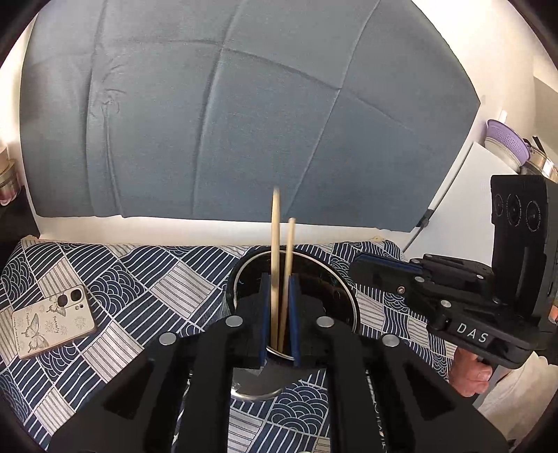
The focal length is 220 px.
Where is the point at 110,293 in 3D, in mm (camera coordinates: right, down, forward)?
(-235, 94, 222)

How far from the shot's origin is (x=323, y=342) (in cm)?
7.0

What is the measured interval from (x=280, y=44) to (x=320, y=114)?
0.14 m

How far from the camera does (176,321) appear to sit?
241 millimetres

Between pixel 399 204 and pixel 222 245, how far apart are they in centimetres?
52.9

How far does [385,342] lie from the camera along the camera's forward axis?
0.204ft

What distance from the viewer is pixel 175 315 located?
248mm

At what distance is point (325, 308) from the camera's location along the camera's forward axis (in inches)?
7.41

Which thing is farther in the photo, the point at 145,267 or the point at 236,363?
the point at 145,267

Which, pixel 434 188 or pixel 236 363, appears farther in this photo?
pixel 434 188

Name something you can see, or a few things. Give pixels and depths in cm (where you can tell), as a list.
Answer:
- butterfly-patterned phone (52,322)
- blue-and-white patterned cloth (146,279): 27.0 cm

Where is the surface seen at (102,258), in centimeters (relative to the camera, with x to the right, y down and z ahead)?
(-27.7, 5.1, 25.3)

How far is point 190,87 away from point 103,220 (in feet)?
0.95

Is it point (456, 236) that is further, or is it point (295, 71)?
point (456, 236)

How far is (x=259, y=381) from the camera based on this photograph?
147 mm

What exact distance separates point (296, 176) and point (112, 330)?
40.0 cm

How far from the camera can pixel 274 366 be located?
0.11 m

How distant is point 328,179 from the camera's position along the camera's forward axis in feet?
1.42
